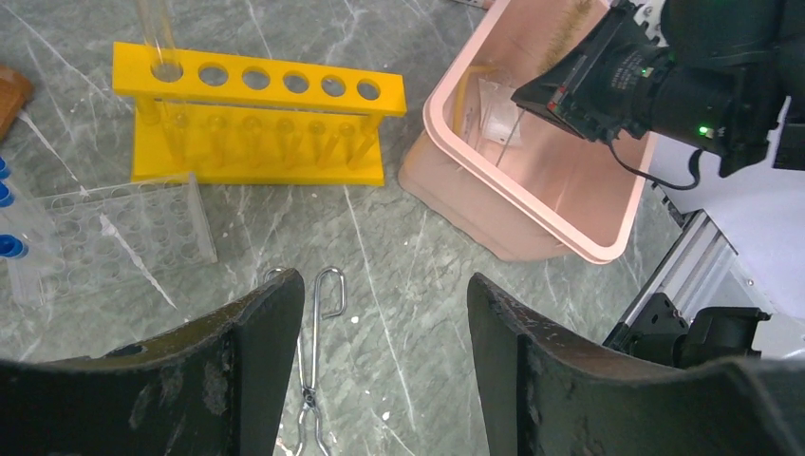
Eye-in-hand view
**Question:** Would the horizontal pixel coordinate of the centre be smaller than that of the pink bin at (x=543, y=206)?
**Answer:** yes

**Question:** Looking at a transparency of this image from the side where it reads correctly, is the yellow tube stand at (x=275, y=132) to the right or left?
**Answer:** left

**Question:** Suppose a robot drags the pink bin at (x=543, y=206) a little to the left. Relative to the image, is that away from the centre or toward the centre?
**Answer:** toward the centre

